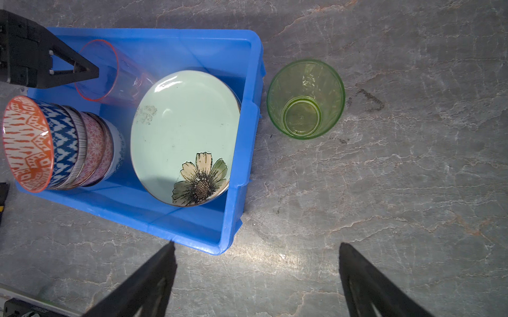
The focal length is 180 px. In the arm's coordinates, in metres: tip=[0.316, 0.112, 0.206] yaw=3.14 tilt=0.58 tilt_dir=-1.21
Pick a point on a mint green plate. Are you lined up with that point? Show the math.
Mint green plate: at (184, 129)
Spot straight below the gripper: (282, 196)
Offset right in the picture ≈ -0.156 m
Offset up in the picture ≈ 0.102 m
Picture right, in the arm's axes = (cos(yaw), sin(yaw)) = (cos(3.14), sin(3.14)) = (-1.000, 0.002)
Picture up, in the arm's axes = (-sin(yaw), cos(yaw)) = (-0.002, -1.000)
Move = offset right × picture right + offset up × picture up = -0.156 × (-1.000, 0.002) + 0.102 × (-0.002, -1.000) = (0.156, -0.102) m
Goal = tip + move = (0.316, 0.112) + (0.156, -0.102) = (0.472, 0.010) m
Length of the move = √(0.156² + (-0.102)²) = 0.186 m
Lined up (within 0.02 m)? 0.186 ≥ 0.02, so no
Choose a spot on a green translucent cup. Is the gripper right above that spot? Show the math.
Green translucent cup: at (302, 105)
Spot straight below the gripper: (282, 196)
Offset right in the picture ≈ 0.033 m
Offset up in the picture ≈ 0.135 m
Picture right, in the arm's axes = (cos(yaw), sin(yaw)) = (cos(3.14), sin(3.14)) = (-1.000, 0.002)
Picture up, in the arm's axes = (-sin(yaw), cos(yaw)) = (-0.002, -1.000)
Move = offset right × picture right + offset up × picture up = 0.033 × (-1.000, 0.002) + 0.135 × (-0.002, -1.000) = (-0.033, -0.135) m
Goal = tip + move = (0.316, 0.112) + (-0.033, -0.135) = (0.283, -0.023) m
Length of the move = √((-0.033)² + (-0.135)²) = 0.139 m
Lined up (within 0.02 m)? 0.139 ≥ 0.02, so no
